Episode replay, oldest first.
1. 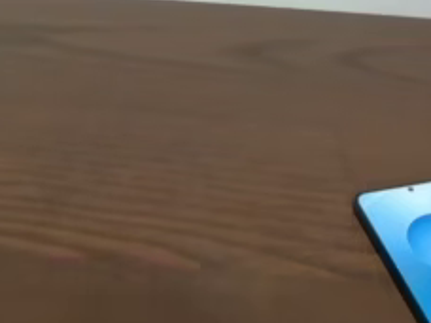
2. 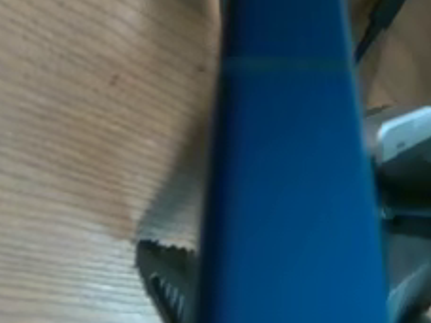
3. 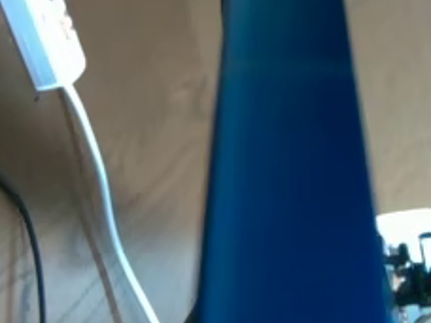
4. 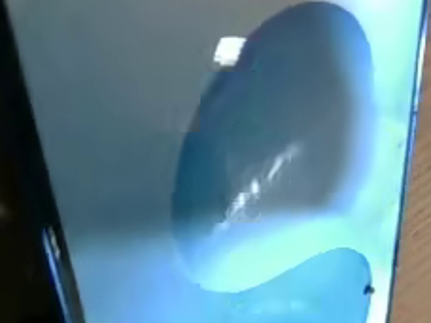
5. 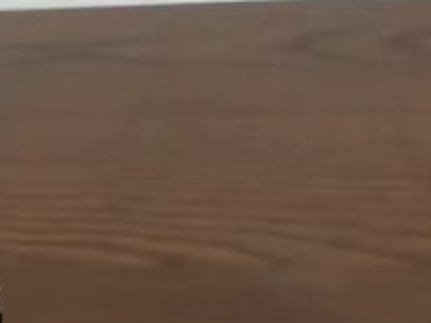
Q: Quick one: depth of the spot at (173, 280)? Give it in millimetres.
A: 327 millimeters
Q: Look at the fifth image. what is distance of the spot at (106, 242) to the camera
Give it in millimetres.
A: 357 millimeters
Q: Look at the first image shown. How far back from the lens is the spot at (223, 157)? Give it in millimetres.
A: 404 millimeters
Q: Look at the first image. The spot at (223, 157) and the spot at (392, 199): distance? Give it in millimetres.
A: 111 millimeters
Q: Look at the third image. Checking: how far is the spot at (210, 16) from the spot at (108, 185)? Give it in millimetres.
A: 388 millimeters
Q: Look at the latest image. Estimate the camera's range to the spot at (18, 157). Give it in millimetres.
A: 433 millimeters
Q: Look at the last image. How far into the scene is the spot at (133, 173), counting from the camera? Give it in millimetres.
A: 405 millimeters
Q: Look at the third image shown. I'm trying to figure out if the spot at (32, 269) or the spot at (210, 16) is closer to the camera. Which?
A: The spot at (32, 269)
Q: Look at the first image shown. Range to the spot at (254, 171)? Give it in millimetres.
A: 392 millimeters
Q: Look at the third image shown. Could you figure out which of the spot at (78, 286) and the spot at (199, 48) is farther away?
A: The spot at (199, 48)
